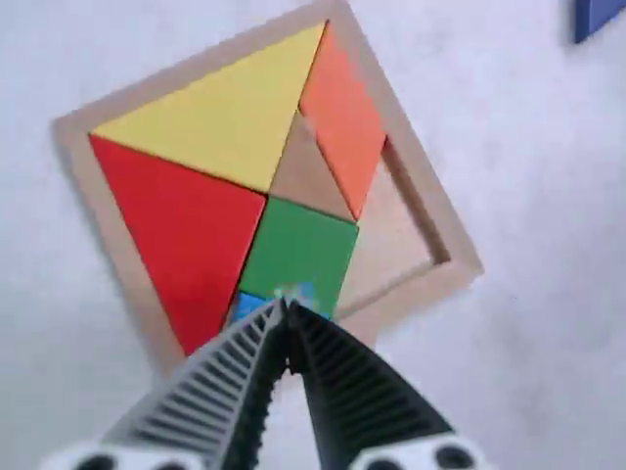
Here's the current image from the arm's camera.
Euclidean the red triangle at (181, 224)–the surface at (290, 41): 7.6cm
estimated depth of the surface at (290, 41): 16.0cm
camera depth of the yellow triangle at (220, 118): 15.7cm
depth of the square wooden tray at (460, 264): 15.9cm
the red triangle at (181, 224) depth: 15.3cm
3D dist the orange parallelogram at (342, 113) to the yellow triangle at (220, 118): 4.4cm
